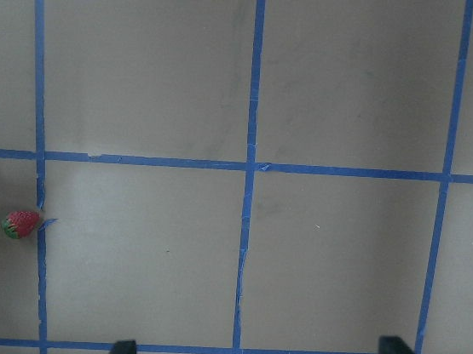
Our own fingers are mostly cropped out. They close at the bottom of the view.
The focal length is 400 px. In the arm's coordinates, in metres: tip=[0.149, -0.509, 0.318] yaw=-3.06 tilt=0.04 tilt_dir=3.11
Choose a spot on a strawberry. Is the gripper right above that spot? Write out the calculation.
Strawberry: pixel (18, 223)
Spot straight below the gripper: (228, 225)
Offset right in the image: about -0.236 m
Offset up in the image: about 0.012 m
Image right, in the arm's axes = (cos(yaw), sin(yaw)) = (cos(-3.06), sin(-3.06)) = (-0.997, -0.082)
Image up, in the arm's axes = (-sin(yaw), cos(yaw)) = (0.082, -0.997)
Move = offset right * image right + offset up * image up = -0.236 * (-0.997, -0.082) + 0.012 * (0.082, -0.997) = (0.236, 0.007) m
Target = tip + move = (0.149, -0.509) + (0.236, 0.007) = (0.385, -0.502) m
Distance to move = sqrt(0.236^2 + 0.007^2) = 0.236 m
Lined up (within 0.02 m)? 0.236 >= 0.02, so no
